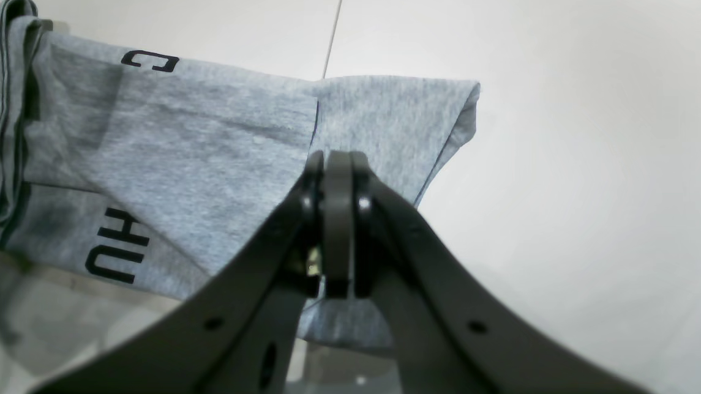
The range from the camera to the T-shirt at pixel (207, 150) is 21.5 cm.
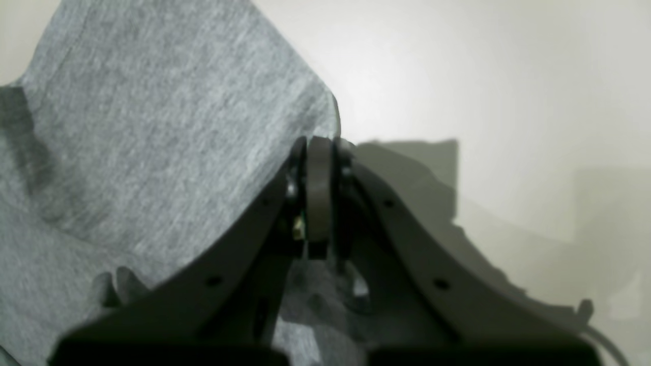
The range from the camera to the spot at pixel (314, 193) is 8.8 cm.
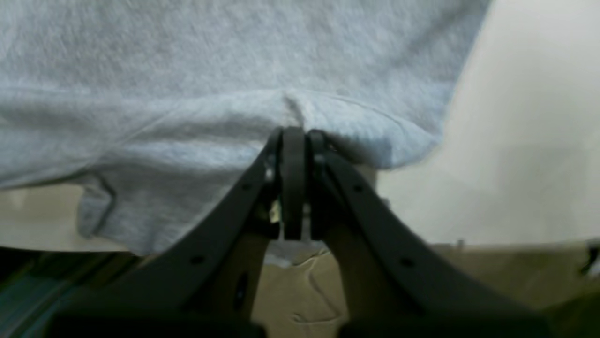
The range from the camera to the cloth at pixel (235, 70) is 13.6 cm.
